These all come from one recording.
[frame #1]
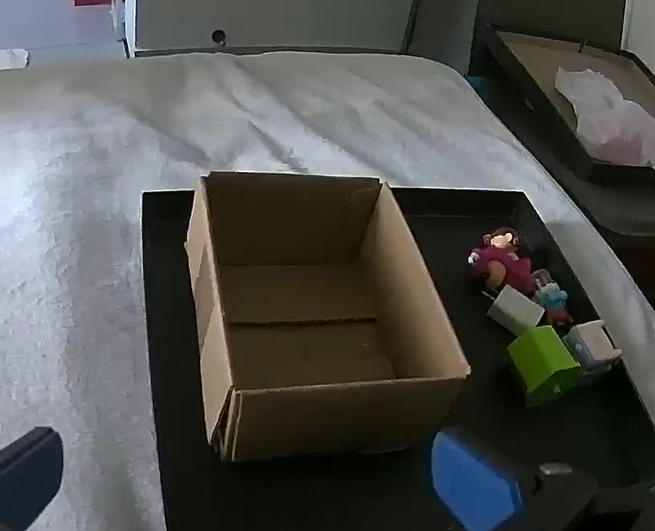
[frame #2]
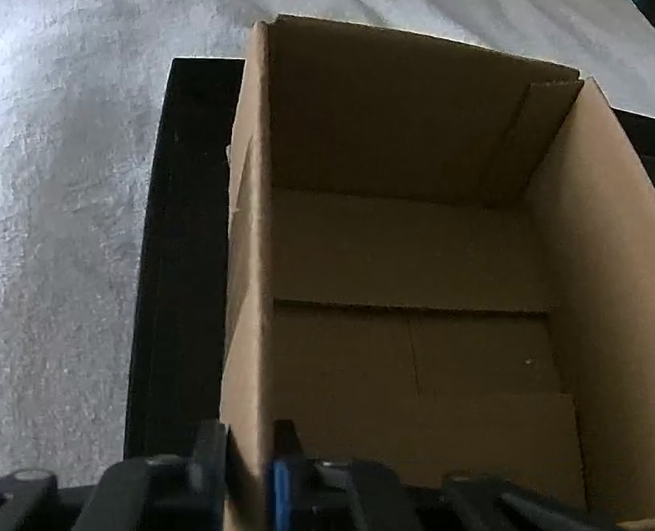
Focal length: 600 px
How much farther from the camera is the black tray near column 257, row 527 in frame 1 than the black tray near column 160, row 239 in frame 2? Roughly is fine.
99 mm
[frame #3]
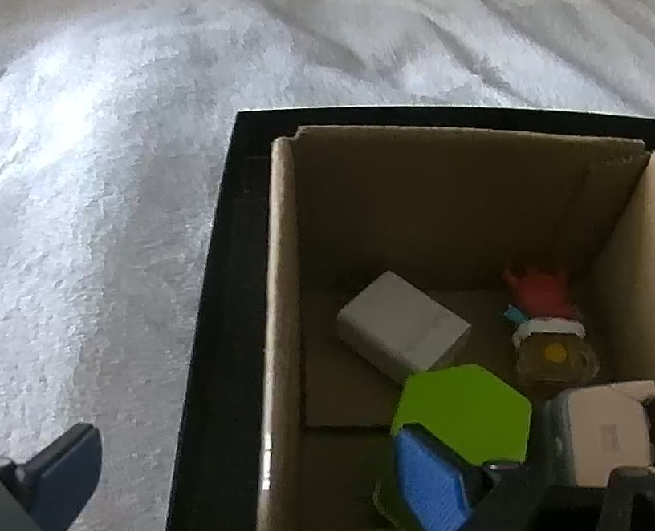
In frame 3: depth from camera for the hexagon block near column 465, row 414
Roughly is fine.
192 mm
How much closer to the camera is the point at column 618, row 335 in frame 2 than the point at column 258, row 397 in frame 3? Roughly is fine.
34 mm
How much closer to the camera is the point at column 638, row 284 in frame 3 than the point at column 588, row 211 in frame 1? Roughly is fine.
534 mm
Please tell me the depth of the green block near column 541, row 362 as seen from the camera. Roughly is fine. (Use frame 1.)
459 mm
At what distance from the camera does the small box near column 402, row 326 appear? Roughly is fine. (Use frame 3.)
244 mm
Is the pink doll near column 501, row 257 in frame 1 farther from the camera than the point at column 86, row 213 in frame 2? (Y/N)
Y
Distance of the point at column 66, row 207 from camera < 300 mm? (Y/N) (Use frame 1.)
N
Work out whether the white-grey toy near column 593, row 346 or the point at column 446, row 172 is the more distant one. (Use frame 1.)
the point at column 446, row 172
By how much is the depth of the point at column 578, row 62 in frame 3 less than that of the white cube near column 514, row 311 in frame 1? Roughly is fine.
97 mm
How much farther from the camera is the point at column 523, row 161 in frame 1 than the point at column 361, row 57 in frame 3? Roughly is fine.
304 mm
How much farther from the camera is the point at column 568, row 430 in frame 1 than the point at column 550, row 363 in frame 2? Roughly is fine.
214 mm
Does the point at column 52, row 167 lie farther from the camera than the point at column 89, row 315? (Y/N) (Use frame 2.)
Y
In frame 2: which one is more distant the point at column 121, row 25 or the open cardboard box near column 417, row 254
the point at column 121, row 25
